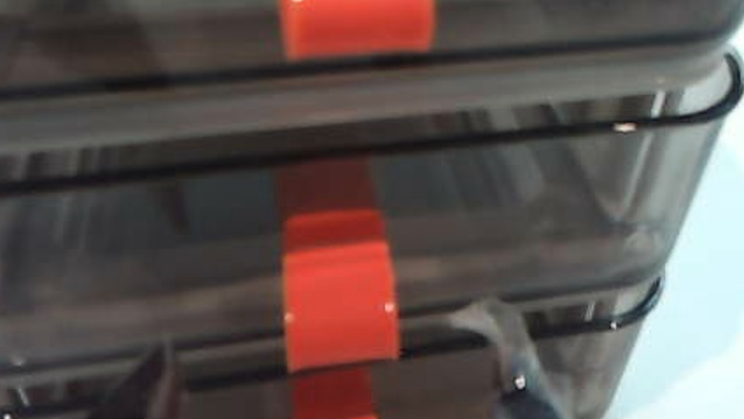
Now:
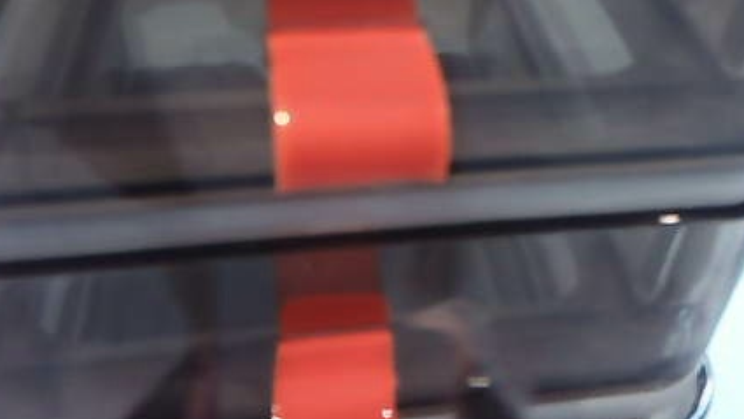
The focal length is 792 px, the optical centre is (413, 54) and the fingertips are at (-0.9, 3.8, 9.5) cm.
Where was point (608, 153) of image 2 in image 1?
[570, 43]
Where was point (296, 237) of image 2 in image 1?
[296, 134]
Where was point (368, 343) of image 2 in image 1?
[366, 240]
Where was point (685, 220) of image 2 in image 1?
[639, 127]
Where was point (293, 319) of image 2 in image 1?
[299, 221]
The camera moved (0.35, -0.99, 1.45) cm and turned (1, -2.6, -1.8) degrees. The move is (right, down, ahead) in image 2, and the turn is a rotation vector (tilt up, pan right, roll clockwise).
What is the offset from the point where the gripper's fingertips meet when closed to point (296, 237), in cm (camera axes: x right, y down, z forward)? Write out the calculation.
In image 1: (296, 134)
Lens distortion: small
Corrected for the turn = (296, 134) rotated by (-1, 2.6, 1.8) degrees = (330, 144)
Shift in y = 144 - 237 = -93 px
Pixels from centre = 144 - 54 = 90 px
Depth = (focal length · move down - pixels from centre · move ahead) / shift = (792 · (-0.99) - 90 · 1.45) / (-93) = (-784.08 - 130.5) / (-93) = -914.58 / (-93) = 9.8 cm
Right of the camera = (x - centre x) · depth / focal length = (296 - 413) · 9.8 / 792 = -1.4 cm
Down from the camera = (y - centre y) · depth / focal length = (237 - 54) · 9.8 / 792 = 2.3 cm
From the fingertips = (right, down, depth) - fingertips = (-1.4, 2.3, 9.8) - (-0.9, 3.8, 9.5) = (-0.5, -1.5, 0.3) cm
Would closing now pinch that exact spot? maybe
